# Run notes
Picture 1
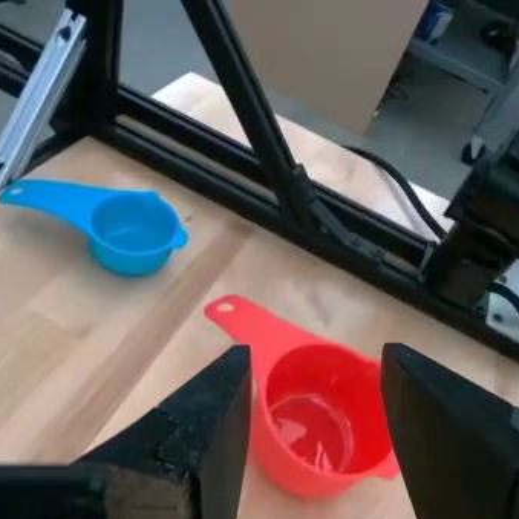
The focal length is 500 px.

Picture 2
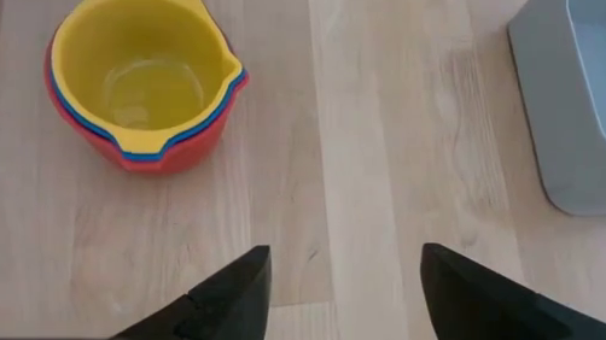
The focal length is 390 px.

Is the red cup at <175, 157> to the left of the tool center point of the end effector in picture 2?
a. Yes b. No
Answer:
a
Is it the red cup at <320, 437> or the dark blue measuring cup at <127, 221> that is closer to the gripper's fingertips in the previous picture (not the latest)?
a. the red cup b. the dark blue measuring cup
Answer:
a
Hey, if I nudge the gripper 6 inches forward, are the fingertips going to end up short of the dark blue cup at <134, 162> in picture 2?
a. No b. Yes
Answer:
a
